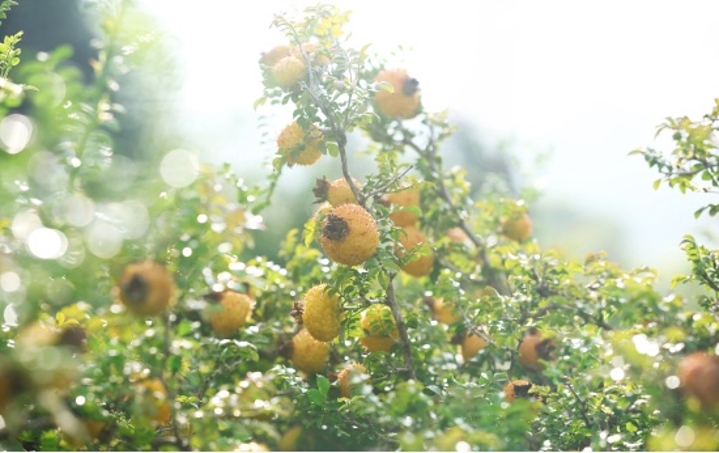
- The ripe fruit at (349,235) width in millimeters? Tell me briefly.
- I'd estimate 35 millimeters.
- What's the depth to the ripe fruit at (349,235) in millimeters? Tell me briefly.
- Roughly 628 millimeters from the viewpoint.
